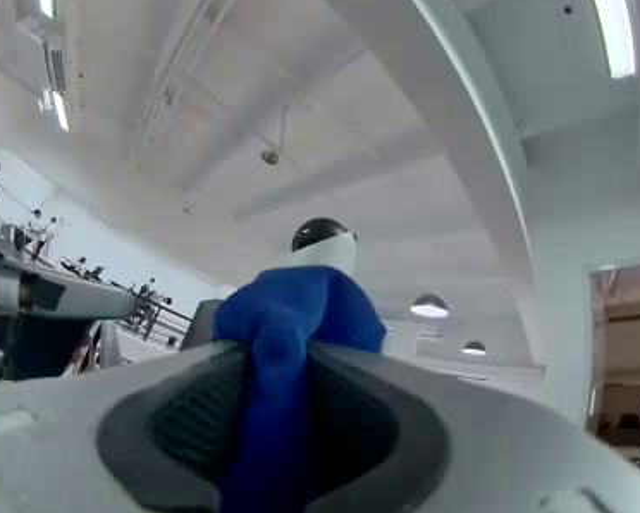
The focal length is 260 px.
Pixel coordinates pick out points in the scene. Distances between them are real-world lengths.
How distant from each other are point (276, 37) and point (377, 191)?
2.31 metres

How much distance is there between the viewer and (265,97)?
254.9 centimetres

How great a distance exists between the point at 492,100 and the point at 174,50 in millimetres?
3313

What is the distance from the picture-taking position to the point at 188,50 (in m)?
2.07

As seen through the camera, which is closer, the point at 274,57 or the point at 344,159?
the point at 274,57

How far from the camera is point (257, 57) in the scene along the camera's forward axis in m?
2.12

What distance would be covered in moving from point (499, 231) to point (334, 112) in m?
2.03

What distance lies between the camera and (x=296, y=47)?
197.4cm

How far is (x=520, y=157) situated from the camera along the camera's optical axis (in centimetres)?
245.3

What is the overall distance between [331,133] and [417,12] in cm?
238.2

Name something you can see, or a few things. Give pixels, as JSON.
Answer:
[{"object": "cloth", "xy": [274, 370]}]

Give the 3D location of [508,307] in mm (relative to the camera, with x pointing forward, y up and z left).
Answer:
(4556, -1043, -3576)

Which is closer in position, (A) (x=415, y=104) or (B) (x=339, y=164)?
(A) (x=415, y=104)

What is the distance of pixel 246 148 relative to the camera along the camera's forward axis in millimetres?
3325

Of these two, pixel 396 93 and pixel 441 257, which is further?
pixel 441 257

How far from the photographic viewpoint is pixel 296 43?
1.94 meters

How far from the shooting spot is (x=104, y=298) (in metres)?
0.15

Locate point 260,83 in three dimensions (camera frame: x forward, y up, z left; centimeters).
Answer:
(240.1, 188.4, 61.2)
